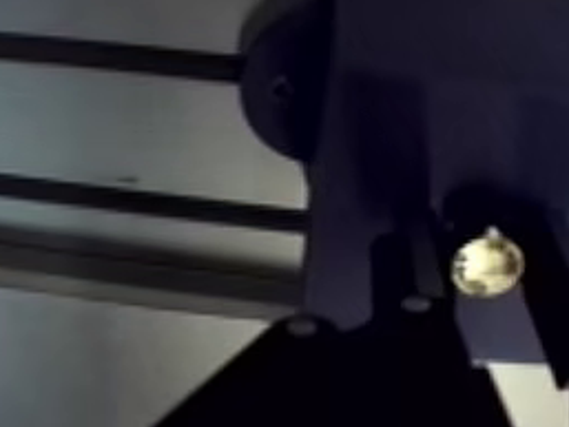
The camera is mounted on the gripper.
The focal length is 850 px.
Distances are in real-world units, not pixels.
How far do you reckon the point at <195, 51> is from the point at <364, 310>? 9.6 cm
depth of the point at <446, 171> 17.3 cm
Is the point at <534, 417> in front of the point at <195, 51>, as seen from the camera? Yes or no? no
What's the depth to the point at <364, 310>? 19.3 cm
Estimate the distance from the camera to the point at <510, 375>. 29.2 cm
